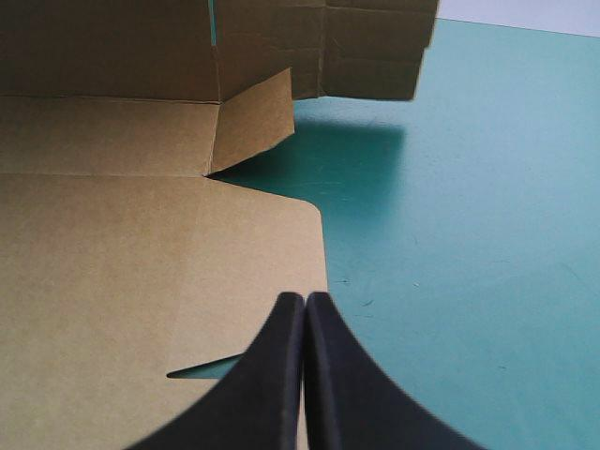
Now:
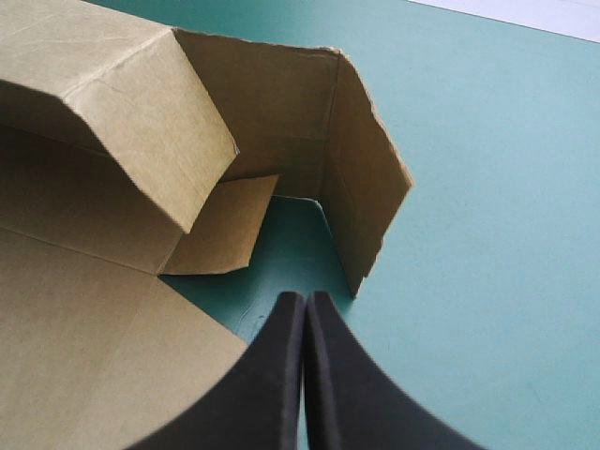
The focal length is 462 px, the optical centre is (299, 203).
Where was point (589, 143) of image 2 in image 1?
[577, 96]
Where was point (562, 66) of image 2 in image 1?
[539, 48]
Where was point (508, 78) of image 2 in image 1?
[492, 57]
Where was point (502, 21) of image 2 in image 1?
[479, 22]
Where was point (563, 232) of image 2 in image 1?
[569, 155]
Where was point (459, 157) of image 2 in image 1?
[458, 108]
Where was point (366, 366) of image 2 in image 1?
on the gripper
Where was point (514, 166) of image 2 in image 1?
[511, 112]
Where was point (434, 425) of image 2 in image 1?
on the gripper
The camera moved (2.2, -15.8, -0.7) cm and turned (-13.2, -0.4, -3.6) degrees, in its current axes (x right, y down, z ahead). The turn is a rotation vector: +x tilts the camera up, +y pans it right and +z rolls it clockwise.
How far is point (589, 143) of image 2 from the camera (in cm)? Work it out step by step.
In image 1: (577, 96)
Lens distortion: small
With the camera's turn undone = (577, 96) rotated by (13.2, 0.4, 3.6) degrees = (615, -5)
Shift in y = -5 - 143 = -148 px
Pixels from centre = -5 - 203 = -208 px
Depth = (focal length · move down - pixels from centre · move ahead) / shift = (462 · (-15.8) - (-208) · (-0.7)) / (-148) = (-7299.6 - 145.6) / (-148) = -7445.2 / (-148) = 50.3 cm
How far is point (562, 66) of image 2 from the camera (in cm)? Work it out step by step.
In image 1: (539, 48)
Lens distortion: small
With the camera's turn undone = (539, 48) rotated by (13.2, 0.4, 3.6) degrees = (584, -65)
Shift in y = -65 - 66 = -131 px
Pixels from centre = -65 - 203 = -268 px
Depth = (focal length · move down - pixels from centre · move ahead) / shift = (462 · (-15.8) - (-268) · (-0.7)) / (-131) = (-7299.6 - 187.6) / (-131) = -7487.2 / (-131) = 57.2 cm
